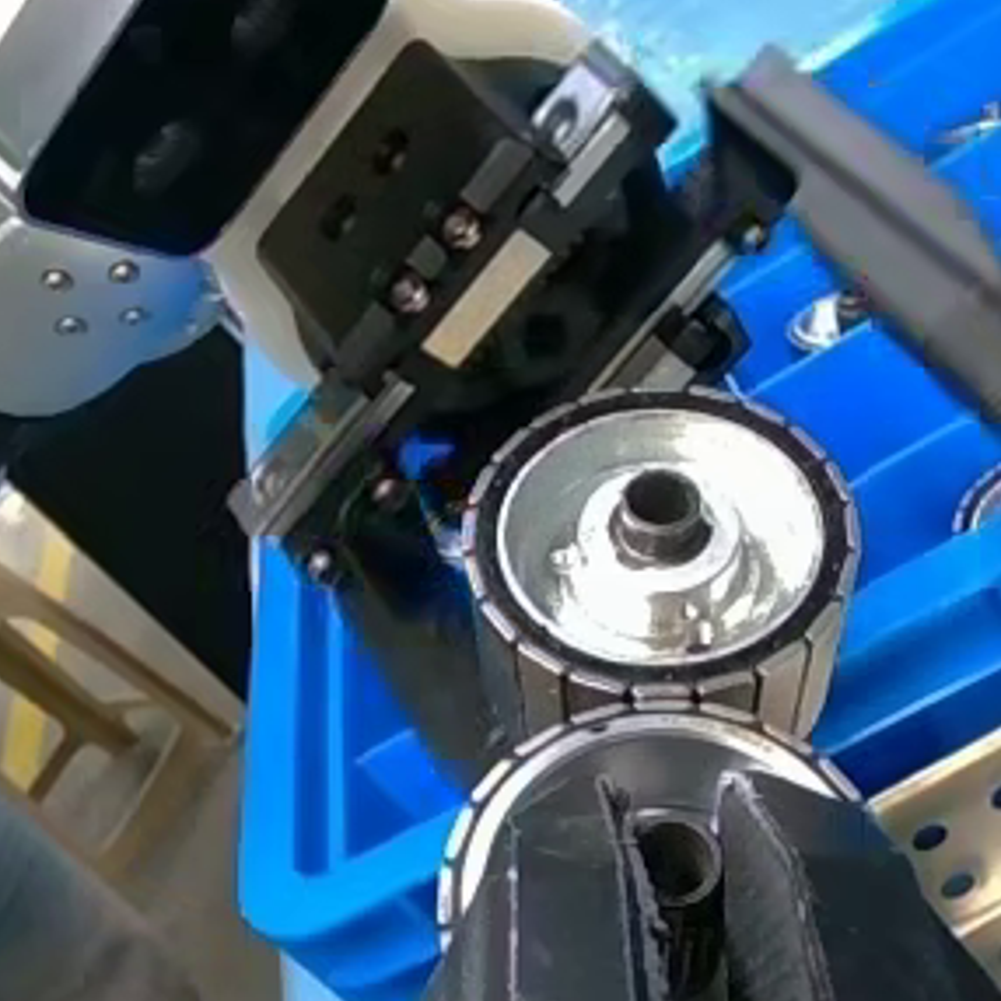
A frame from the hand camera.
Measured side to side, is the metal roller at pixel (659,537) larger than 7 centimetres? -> no
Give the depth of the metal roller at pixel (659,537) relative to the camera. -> roughly 11.1 centimetres
